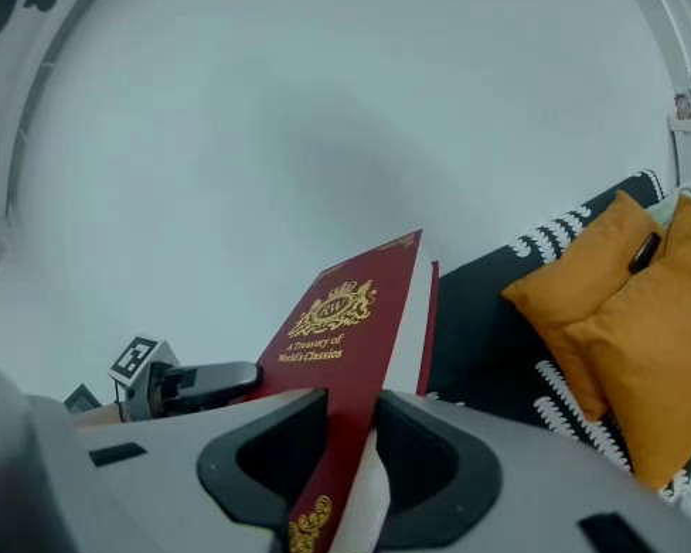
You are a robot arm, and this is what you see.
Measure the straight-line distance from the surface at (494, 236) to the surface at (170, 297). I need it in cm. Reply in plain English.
roughly 106.9 cm
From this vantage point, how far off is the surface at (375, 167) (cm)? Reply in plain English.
Approximately 47.9 cm.
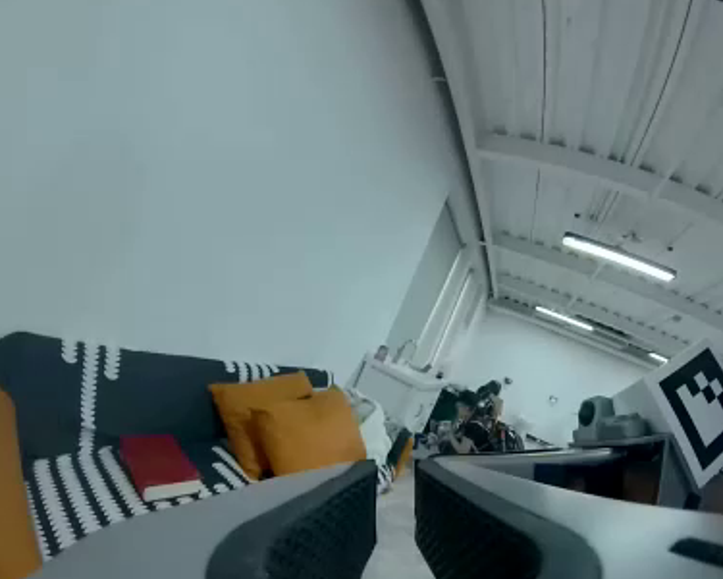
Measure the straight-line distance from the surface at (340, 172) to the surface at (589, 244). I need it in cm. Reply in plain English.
roughly 232.6 cm
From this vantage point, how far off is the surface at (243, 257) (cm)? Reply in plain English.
Approximately 111.6 cm.
